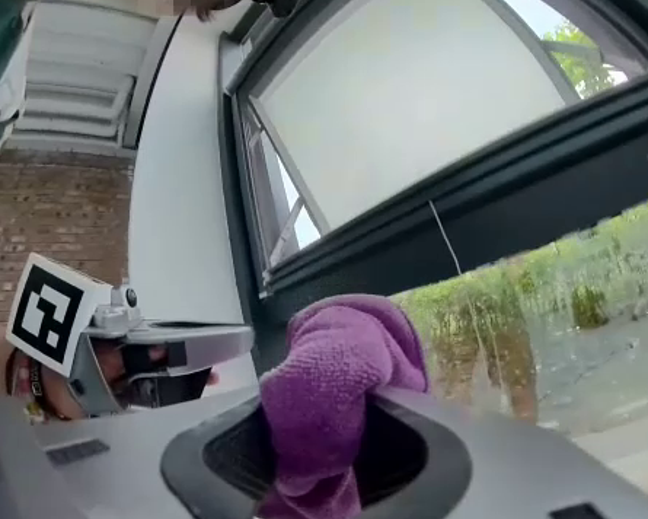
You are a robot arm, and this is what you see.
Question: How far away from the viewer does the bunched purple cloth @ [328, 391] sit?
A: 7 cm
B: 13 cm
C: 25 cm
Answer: A

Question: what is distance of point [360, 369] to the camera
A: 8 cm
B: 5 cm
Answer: A

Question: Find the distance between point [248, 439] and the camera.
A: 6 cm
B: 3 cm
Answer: A

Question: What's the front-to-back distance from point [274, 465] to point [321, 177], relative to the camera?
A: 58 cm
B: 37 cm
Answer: A

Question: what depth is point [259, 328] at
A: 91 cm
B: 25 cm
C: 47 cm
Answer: C

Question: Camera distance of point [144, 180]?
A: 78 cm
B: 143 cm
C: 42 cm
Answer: C

